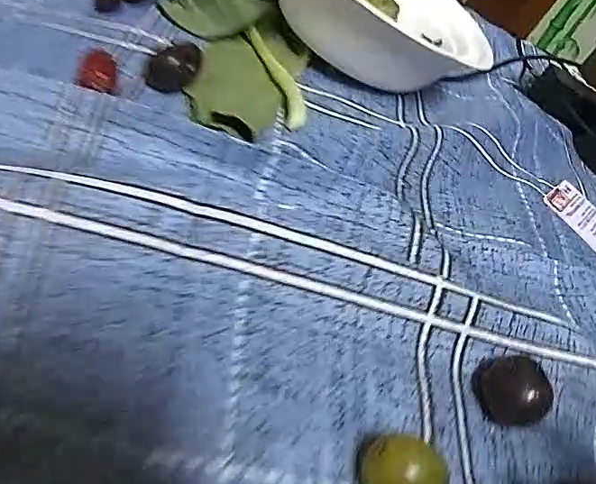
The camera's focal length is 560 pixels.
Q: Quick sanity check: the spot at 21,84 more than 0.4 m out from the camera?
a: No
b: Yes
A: a
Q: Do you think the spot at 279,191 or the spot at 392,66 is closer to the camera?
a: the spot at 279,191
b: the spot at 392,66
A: a
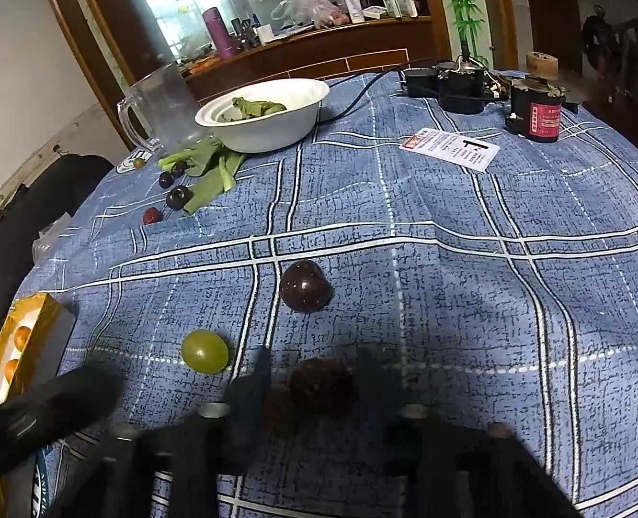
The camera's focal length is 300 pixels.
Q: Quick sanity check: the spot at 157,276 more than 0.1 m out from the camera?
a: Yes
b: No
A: a
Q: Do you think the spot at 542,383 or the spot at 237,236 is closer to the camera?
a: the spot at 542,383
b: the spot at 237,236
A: a
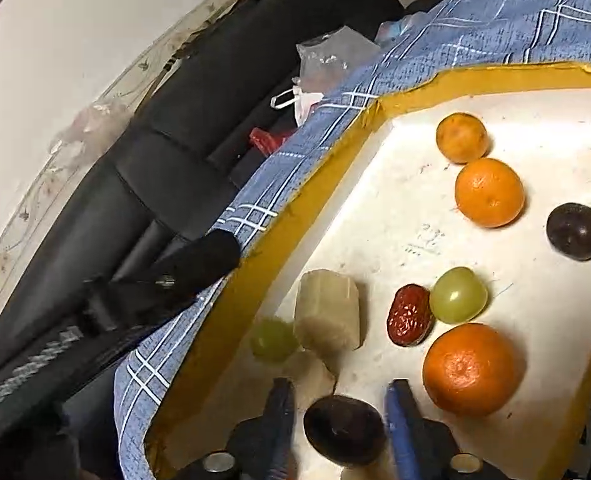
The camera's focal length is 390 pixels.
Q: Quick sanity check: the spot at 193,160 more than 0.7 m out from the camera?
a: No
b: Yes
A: b
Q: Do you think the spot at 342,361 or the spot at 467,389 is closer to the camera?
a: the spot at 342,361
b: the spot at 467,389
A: b
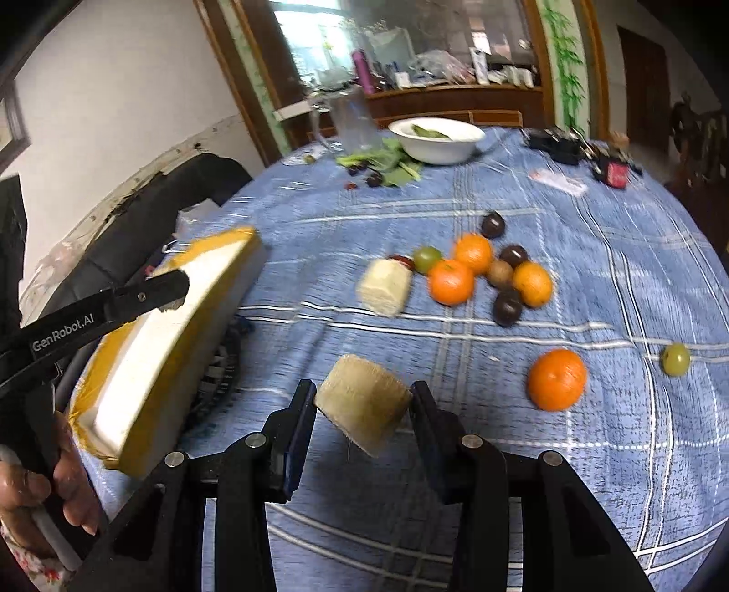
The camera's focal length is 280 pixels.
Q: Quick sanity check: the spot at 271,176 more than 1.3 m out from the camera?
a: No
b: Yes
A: a
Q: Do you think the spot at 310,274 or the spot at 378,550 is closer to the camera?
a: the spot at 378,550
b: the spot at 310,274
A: a
